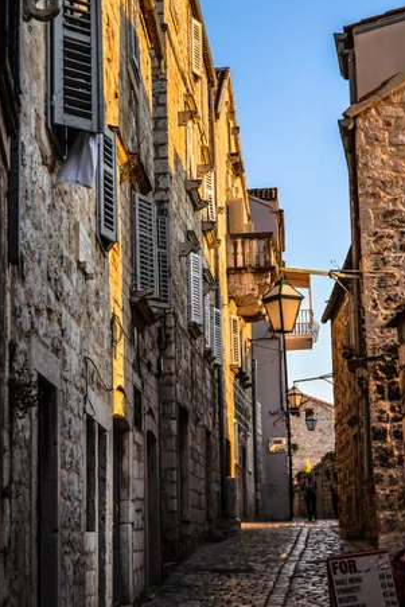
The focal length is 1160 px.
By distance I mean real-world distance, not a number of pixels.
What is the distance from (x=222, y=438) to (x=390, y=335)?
834 cm

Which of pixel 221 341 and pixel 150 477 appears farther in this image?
pixel 221 341

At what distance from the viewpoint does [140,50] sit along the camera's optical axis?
14740mm

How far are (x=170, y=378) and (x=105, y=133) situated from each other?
23.3 ft

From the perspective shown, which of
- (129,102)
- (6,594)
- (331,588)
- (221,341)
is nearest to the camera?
(6,594)

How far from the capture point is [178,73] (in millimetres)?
20014

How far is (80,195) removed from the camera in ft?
29.9

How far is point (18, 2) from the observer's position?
6.17 m

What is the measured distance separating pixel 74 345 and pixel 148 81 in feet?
25.8

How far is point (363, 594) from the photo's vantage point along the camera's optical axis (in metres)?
9.33

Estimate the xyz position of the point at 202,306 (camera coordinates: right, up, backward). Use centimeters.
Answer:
(0, -5, -1996)

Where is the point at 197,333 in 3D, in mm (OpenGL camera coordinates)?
(-92, -504, -19836)

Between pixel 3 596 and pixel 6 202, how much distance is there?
1.95 m

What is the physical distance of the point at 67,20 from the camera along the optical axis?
8.14 meters

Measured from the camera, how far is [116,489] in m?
12.0

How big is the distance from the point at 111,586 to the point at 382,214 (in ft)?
26.9

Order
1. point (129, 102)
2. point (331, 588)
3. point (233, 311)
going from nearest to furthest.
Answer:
point (331, 588), point (129, 102), point (233, 311)

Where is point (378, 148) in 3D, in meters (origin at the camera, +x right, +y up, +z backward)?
(2.56, 2.25, -16.89)

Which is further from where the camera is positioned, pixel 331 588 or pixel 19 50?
pixel 331 588

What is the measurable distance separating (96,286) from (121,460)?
2.75 meters

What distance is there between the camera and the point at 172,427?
55.5 feet

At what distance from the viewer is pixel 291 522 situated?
31.6m

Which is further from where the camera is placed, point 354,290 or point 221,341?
point 221,341
